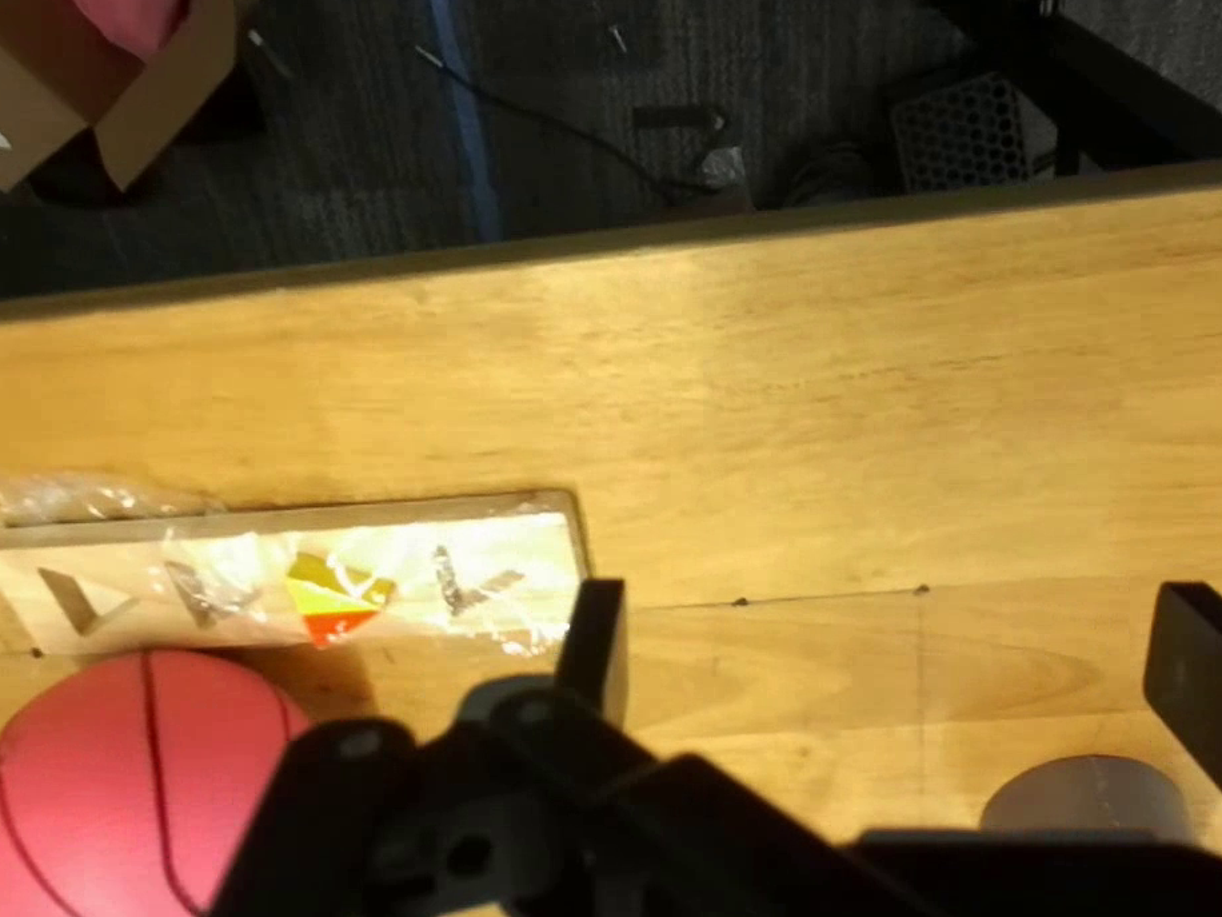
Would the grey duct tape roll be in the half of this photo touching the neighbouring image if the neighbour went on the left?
No
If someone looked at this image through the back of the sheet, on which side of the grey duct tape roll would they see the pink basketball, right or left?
Right
